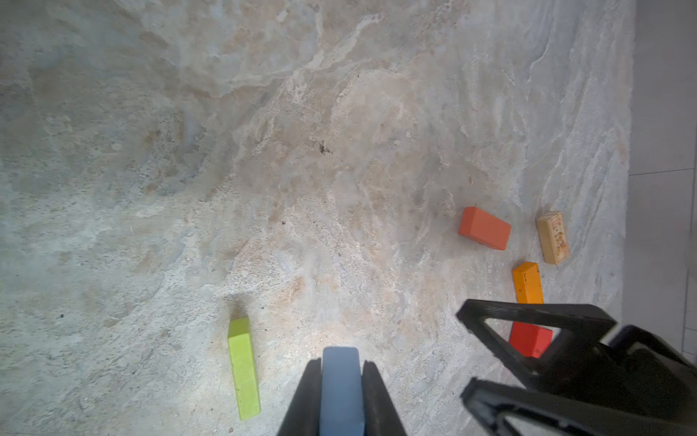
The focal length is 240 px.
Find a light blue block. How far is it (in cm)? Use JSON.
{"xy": [342, 412], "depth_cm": 6.7}
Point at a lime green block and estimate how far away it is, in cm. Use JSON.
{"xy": [238, 332], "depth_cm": 17.9}
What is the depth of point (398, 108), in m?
0.242
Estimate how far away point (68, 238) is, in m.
0.162
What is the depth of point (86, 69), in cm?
16.0
